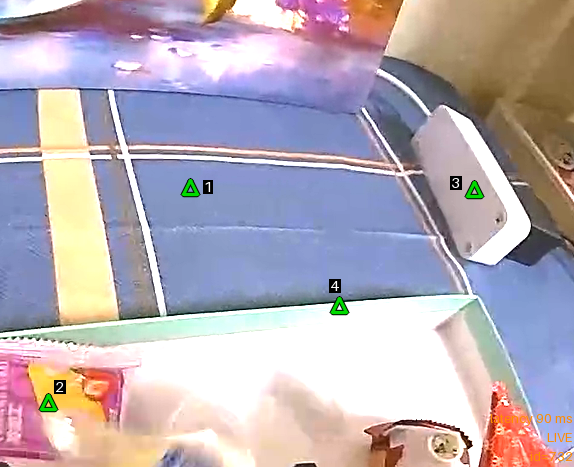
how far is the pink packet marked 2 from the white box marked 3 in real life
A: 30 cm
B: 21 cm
A
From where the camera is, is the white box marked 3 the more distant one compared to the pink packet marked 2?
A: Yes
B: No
A
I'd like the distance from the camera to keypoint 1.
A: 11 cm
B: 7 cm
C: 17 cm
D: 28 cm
D
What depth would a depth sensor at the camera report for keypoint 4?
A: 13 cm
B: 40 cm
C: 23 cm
C
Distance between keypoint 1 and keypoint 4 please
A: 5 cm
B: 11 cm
B
